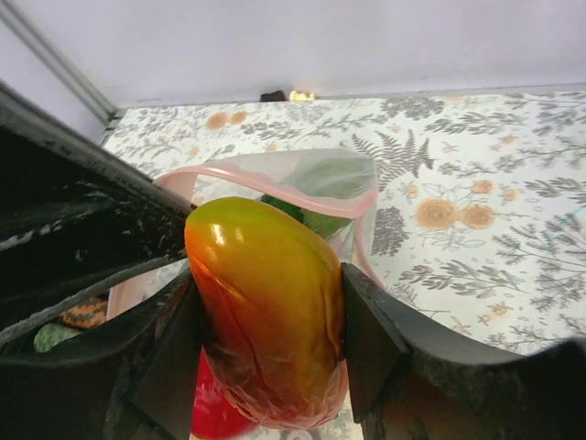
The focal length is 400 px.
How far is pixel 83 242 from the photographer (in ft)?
0.347

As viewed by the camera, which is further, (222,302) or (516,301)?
(516,301)

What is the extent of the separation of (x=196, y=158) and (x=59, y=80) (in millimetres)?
353

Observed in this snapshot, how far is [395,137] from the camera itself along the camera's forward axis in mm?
513

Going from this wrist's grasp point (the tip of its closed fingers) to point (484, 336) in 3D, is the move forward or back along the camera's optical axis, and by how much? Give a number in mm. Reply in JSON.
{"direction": "forward", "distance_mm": 211}

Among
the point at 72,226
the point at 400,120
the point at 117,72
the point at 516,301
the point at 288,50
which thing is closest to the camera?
the point at 72,226

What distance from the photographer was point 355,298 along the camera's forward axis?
0.378 feet

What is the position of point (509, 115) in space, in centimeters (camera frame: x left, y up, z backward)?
(-25.4, 12.3, -47.5)

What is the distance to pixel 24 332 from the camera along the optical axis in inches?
3.80

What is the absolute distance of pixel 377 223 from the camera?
0.455 m

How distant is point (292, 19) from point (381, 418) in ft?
1.733

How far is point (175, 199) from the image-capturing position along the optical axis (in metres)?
0.121

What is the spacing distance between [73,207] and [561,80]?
559 millimetres

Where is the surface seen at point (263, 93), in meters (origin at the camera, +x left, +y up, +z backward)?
(0.050, 0.210, -0.655)

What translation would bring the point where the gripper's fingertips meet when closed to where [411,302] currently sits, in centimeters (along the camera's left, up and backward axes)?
(-12.5, -6.2, -24.7)

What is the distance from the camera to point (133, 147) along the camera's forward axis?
69.7 cm

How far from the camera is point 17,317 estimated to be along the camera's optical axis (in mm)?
96

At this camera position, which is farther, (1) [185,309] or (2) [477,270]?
(2) [477,270]

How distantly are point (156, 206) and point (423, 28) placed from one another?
470 mm

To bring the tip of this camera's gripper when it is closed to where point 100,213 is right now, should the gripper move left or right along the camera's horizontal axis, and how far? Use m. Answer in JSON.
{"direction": "left", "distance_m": 0.045}

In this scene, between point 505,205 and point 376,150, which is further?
point 376,150

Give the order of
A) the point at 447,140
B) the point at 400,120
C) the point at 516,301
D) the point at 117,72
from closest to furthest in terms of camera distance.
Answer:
the point at 516,301 < the point at 447,140 < the point at 400,120 < the point at 117,72

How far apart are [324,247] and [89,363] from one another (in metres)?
0.080

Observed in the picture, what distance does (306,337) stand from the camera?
4.57 inches

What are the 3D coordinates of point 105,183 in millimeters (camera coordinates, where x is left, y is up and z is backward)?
(50, 10, -104)

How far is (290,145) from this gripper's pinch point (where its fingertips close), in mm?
436

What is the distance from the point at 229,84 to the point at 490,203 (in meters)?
0.446
